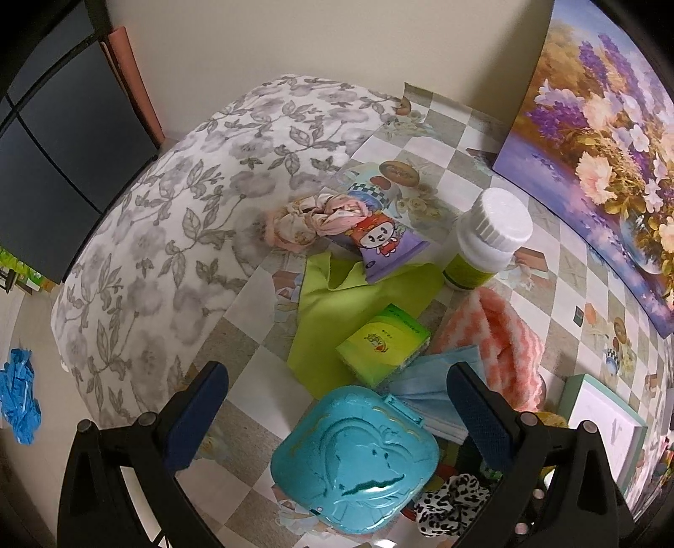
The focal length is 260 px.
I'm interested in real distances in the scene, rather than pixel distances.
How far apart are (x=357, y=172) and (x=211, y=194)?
0.192 m

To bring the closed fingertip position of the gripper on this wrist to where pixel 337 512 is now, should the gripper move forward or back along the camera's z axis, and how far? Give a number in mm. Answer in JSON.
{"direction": "back", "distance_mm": 25}

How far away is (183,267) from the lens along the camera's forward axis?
258 millimetres

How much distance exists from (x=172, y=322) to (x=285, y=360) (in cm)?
13.4

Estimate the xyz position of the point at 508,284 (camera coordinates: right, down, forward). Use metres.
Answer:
(0.195, -0.006, 0.245)

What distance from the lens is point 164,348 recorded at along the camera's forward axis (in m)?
0.225

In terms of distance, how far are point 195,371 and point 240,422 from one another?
67 millimetres

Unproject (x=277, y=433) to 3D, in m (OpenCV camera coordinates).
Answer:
(-0.052, 0.127, 0.199)

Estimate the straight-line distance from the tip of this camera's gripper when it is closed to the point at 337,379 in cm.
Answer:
9.3

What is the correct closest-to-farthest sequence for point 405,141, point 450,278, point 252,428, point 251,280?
point 252,428 → point 450,278 → point 251,280 → point 405,141

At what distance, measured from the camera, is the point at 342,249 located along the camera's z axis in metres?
0.257

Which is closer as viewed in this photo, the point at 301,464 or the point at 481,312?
the point at 301,464

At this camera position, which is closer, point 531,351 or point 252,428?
point 531,351

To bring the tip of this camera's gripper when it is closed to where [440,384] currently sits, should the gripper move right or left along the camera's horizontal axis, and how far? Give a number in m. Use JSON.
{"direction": "right", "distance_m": 0.079}

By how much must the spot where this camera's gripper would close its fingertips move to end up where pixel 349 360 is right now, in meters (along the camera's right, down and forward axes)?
(0.011, 0.020, 0.064)

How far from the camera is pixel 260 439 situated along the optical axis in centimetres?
19.6

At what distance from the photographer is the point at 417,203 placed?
28.2cm

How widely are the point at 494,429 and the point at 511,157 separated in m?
0.374

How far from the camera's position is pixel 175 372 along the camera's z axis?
0.216 m

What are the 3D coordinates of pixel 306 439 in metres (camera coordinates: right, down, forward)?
(-0.016, 0.081, 0.123)

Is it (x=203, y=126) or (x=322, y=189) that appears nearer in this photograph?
(x=322, y=189)

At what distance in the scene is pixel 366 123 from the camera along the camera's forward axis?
342 millimetres

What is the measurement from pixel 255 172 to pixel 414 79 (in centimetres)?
34.2

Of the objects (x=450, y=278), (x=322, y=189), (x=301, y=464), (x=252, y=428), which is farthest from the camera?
(x=322, y=189)

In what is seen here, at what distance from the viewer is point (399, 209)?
27.9 centimetres

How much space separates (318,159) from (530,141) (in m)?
0.306

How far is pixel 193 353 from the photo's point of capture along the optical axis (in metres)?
0.224
